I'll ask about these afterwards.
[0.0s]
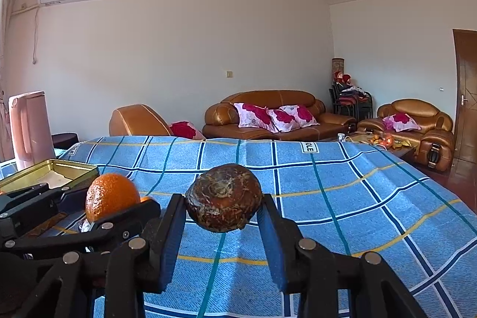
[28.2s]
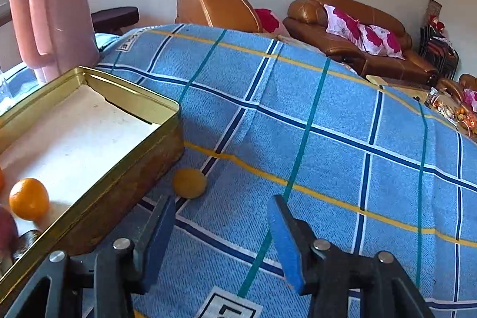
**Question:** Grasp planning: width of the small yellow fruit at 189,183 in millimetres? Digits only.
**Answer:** 29

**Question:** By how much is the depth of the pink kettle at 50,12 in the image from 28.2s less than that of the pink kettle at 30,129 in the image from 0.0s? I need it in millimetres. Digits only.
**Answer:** 220

